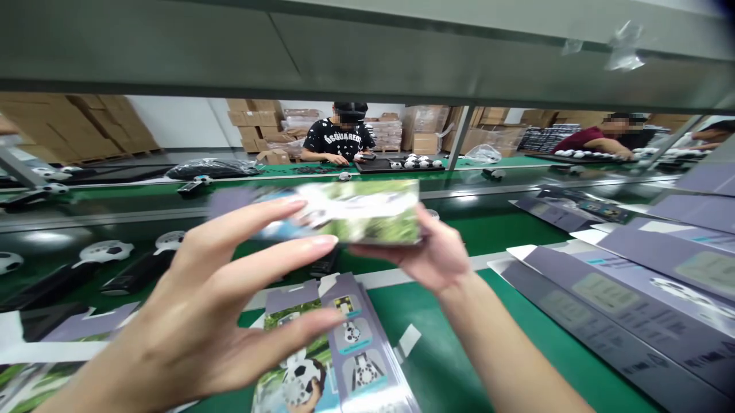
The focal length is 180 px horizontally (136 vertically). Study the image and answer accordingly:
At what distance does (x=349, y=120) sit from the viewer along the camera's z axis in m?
1.163

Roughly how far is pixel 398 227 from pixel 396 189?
4.7 cm

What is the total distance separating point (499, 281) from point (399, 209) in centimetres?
36.7

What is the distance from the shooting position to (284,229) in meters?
0.188

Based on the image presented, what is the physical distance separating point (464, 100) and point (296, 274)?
49.95 inches

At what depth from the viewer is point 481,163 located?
1.395 metres

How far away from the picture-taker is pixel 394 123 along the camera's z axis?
204.42 inches

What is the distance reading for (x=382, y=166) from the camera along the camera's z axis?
122.6cm

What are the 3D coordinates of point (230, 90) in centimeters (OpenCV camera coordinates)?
(-80.0, -84.3, 100.0)

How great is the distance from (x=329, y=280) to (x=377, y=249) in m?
0.176

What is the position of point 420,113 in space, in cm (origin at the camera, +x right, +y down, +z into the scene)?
(139.6, -350.9, 527.7)

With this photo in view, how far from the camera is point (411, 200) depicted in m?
0.166

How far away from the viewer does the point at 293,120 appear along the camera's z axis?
5524 mm

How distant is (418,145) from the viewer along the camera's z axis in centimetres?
555.8

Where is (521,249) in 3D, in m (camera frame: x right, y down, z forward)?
(0.287, 0.118, 0.345)

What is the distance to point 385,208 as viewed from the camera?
0.545 feet
